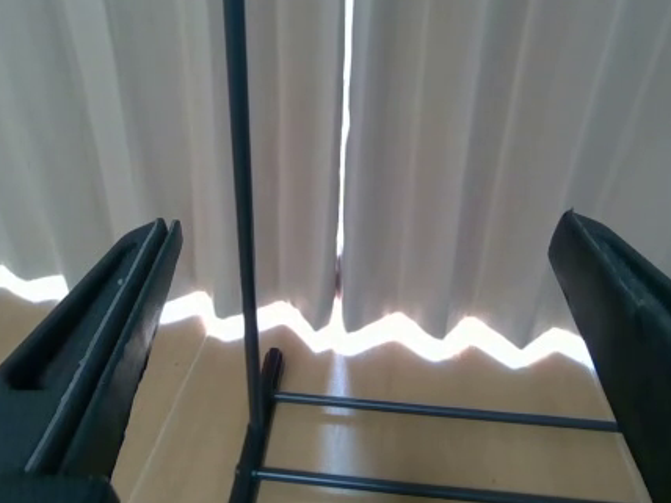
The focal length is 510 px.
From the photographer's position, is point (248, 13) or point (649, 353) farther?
point (248, 13)

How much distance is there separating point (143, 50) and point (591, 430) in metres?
1.030

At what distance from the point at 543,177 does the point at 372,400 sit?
50.4 centimetres

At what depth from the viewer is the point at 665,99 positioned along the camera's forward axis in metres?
0.786

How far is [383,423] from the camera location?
93.2 centimetres

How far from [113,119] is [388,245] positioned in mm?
561

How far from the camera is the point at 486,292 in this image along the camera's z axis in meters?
1.028

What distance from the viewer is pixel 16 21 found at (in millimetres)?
848

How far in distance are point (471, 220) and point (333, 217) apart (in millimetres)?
251

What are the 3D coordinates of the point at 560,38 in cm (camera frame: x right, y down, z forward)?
(33.1, -31.5, 75.9)

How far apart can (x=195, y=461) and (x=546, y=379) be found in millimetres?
680

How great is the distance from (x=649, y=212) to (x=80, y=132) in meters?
1.042

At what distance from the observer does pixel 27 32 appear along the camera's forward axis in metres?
0.859

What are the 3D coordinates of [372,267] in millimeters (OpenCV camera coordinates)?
(71, 30, 1011)

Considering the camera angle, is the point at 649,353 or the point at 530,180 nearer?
the point at 649,353

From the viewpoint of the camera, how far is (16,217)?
1083mm

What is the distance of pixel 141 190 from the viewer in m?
1.004

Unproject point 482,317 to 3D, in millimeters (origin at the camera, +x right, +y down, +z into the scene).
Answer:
(301, 136, 1063)

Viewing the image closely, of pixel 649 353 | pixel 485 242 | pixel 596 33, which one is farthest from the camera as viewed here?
pixel 485 242

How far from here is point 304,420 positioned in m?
0.932

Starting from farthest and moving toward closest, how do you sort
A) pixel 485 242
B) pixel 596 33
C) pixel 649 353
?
pixel 485 242, pixel 596 33, pixel 649 353

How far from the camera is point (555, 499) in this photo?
817 millimetres

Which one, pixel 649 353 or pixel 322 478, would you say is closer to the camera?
pixel 649 353
